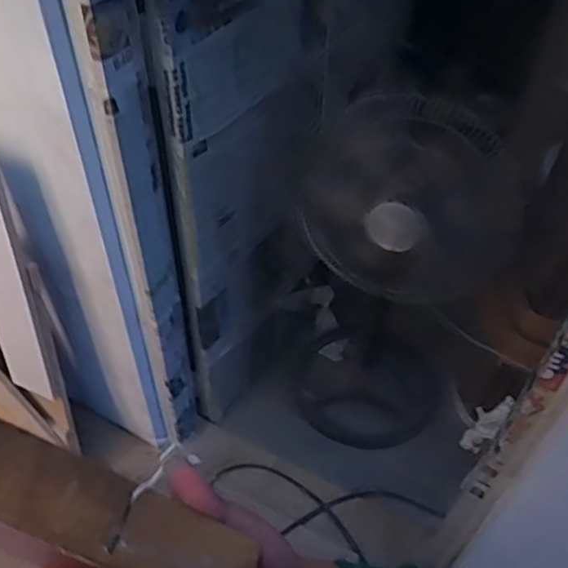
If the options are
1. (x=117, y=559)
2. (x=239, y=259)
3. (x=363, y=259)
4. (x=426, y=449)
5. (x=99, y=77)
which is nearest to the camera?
(x=117, y=559)

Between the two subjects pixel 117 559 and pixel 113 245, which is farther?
pixel 113 245

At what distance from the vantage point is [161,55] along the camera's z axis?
0.94 metres

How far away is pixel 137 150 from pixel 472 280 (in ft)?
2.28

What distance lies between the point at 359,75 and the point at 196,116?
0.52 m

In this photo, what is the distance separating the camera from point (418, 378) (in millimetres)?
1752

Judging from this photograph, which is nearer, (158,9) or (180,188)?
(158,9)

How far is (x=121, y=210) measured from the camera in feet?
3.48

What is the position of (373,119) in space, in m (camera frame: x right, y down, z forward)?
(0.154, -0.284, 1.126)

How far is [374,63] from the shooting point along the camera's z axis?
1.47 m

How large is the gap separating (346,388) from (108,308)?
71.6 cm

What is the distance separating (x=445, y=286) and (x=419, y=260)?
0.12m

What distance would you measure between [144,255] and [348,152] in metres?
0.42

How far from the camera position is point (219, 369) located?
1547 millimetres

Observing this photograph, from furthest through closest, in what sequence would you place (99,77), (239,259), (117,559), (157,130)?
(239,259) → (157,130) → (99,77) → (117,559)

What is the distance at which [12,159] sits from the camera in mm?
1054

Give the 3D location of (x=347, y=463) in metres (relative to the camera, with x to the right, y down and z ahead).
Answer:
(0.165, 0.468, 1.588)

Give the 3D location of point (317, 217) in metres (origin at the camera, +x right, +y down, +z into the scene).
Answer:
(0.063, -0.124, 1.203)

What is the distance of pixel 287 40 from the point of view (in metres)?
1.17

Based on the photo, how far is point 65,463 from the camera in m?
0.30

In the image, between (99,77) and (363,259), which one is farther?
(363,259)

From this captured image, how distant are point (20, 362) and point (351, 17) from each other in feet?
3.20

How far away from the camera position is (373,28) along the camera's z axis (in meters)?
1.38
